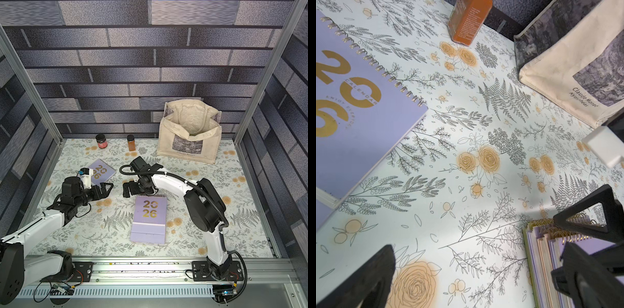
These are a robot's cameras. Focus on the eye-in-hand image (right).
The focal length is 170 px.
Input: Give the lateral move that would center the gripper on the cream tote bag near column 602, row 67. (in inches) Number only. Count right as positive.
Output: 10.6
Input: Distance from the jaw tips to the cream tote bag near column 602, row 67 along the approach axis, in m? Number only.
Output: 0.347
